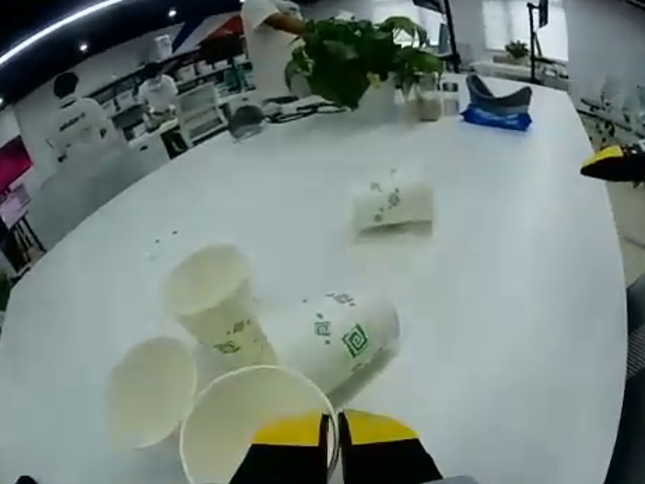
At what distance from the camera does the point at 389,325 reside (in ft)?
0.612

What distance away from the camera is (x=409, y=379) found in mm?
189

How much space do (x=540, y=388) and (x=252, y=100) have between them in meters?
3.402

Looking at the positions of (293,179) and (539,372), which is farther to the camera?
(293,179)

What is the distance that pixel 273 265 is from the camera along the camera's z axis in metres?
0.328

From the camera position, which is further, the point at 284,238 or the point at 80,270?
the point at 80,270

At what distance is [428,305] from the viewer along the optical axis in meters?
0.238

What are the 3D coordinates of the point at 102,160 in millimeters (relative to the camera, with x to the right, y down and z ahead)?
(-772, -313, 805)

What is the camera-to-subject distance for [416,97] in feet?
2.199

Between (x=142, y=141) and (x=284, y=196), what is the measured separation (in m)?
2.565

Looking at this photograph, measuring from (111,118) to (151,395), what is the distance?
528.5 cm

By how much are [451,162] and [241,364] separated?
1.425ft

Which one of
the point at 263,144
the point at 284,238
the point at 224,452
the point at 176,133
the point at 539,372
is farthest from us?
the point at 176,133

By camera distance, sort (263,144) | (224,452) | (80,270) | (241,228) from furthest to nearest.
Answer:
1. (263,144)
2. (80,270)
3. (241,228)
4. (224,452)

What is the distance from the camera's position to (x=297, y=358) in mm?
154

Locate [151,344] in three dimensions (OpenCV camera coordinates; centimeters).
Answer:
(-10.6, 6.0, 15.2)

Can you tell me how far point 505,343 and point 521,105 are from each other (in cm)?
61.6

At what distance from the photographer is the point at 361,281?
27.8cm

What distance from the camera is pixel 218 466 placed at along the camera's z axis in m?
0.095

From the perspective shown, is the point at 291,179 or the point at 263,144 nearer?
the point at 291,179

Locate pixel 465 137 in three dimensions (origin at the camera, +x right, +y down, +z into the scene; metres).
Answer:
(0.297, -0.228, 0.548)

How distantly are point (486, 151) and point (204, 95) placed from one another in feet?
9.732

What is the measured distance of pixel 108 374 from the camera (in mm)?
239
